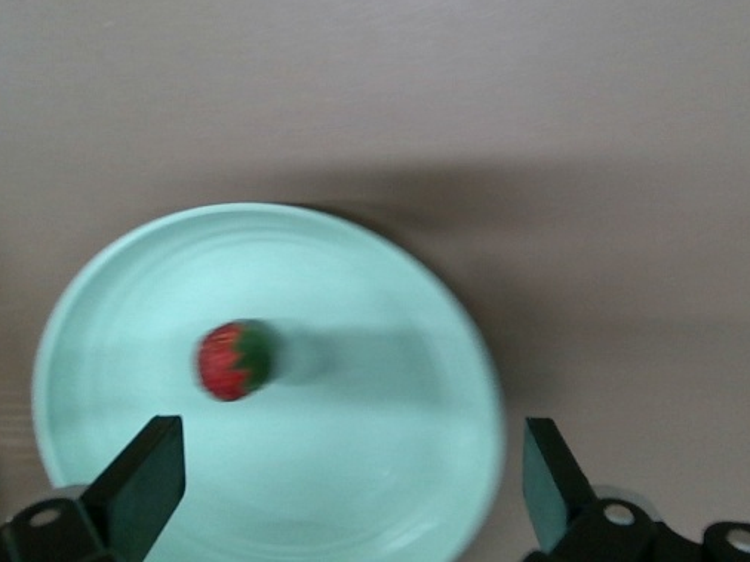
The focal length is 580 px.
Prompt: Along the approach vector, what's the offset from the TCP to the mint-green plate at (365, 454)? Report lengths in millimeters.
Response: 93 millimeters

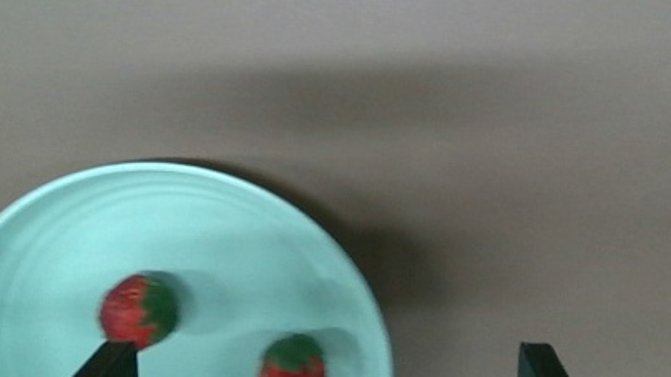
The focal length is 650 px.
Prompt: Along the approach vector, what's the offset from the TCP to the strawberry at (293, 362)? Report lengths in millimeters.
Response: 109 millimeters

